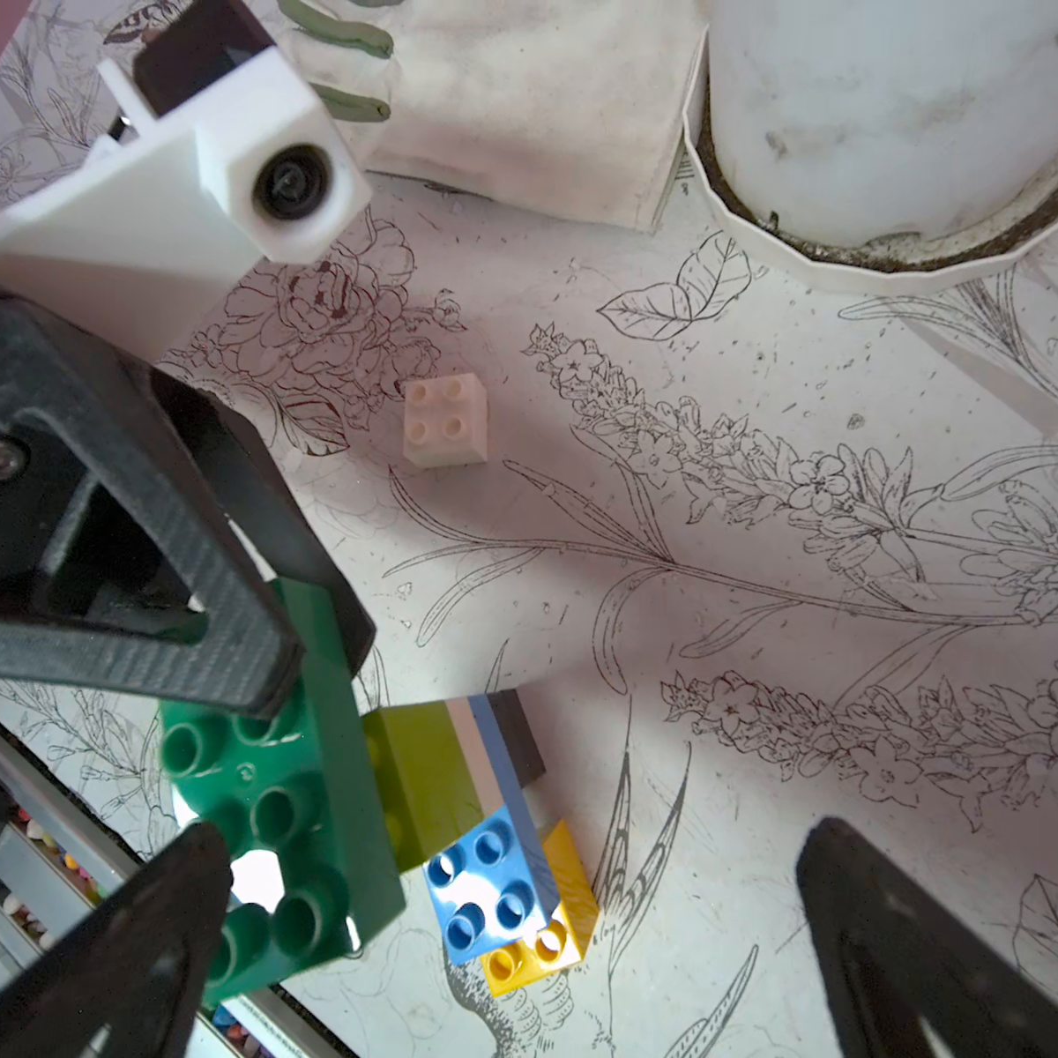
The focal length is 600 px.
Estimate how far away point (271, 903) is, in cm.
10.2
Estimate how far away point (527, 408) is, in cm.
26.5
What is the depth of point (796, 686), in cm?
21.4
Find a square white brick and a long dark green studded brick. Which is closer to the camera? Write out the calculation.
Square white brick: at (441, 402), depth ~ 25.6 cm
Long dark green studded brick: at (276, 780), depth ~ 10.7 cm
Comparison: 10.7 < 25.6
Answer: long dark green studded brick
